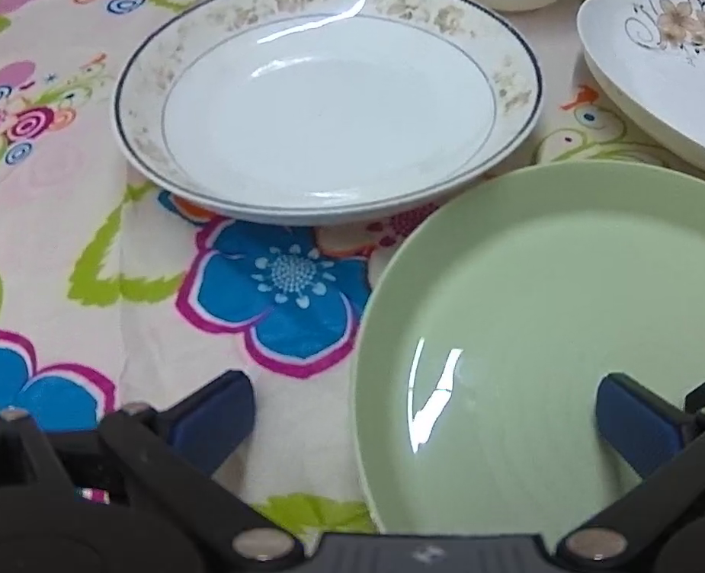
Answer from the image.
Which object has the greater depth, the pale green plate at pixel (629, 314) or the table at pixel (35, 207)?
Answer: table
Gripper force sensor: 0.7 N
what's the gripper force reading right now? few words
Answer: 0.7 N
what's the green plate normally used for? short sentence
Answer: It's normally used for serving or eating food.
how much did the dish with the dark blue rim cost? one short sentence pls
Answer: I can't tell its price from a photo.
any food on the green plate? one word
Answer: No
